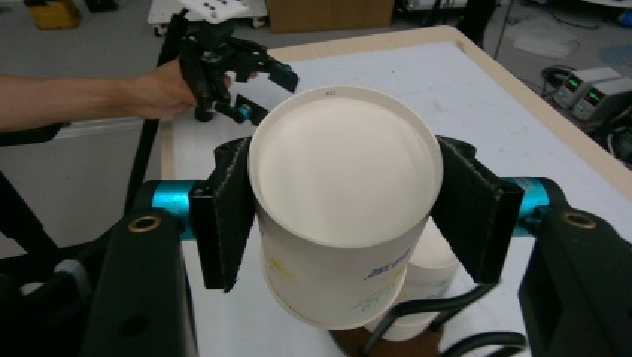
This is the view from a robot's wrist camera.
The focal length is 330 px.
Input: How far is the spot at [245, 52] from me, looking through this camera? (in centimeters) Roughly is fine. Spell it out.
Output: Forty centimetres
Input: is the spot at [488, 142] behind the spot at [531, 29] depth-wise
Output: No
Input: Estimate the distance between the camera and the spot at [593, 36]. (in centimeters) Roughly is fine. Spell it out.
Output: Two hundred four centimetres
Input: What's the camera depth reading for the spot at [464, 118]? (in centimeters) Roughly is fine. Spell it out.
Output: Forty-six centimetres
